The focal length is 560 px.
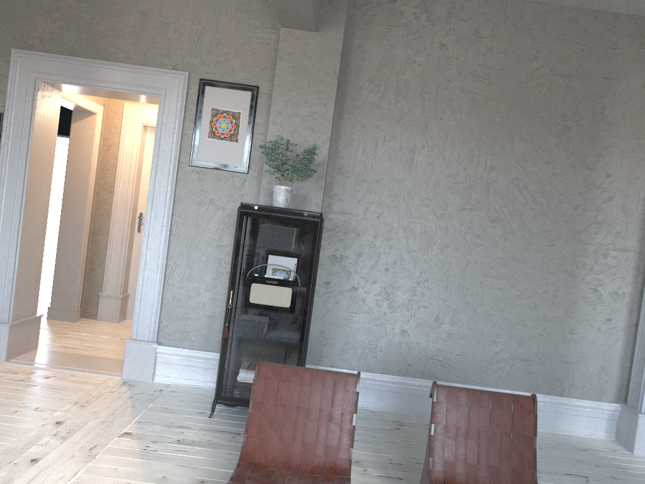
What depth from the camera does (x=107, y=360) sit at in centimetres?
467

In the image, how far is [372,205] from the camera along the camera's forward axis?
4338 millimetres

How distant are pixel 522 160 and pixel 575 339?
1473 millimetres

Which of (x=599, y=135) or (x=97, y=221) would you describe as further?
(x=97, y=221)

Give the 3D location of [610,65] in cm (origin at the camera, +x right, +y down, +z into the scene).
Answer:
(205, -136, 432)

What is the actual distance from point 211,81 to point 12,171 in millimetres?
1677

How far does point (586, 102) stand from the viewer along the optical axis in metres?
4.33

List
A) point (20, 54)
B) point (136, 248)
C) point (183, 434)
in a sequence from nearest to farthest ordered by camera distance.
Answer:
point (183, 434)
point (20, 54)
point (136, 248)

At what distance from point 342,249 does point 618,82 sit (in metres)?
2.50

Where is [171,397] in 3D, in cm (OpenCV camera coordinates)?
(-127, 113, 404)

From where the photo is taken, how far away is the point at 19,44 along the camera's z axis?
426 centimetres

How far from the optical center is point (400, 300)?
4366mm

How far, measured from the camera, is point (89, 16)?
4261 mm

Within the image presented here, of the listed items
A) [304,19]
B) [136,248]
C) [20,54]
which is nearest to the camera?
[304,19]

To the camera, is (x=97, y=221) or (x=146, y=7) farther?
(x=97, y=221)

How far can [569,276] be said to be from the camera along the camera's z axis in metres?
4.37

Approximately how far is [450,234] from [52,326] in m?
4.09

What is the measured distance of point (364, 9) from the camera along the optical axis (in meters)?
4.29

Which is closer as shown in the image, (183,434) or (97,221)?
(183,434)

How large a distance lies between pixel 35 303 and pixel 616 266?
474 centimetres

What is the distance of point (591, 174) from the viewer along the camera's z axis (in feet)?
14.3

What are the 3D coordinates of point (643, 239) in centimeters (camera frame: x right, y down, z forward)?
(233, -2, 437)

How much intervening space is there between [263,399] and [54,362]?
2.68 meters
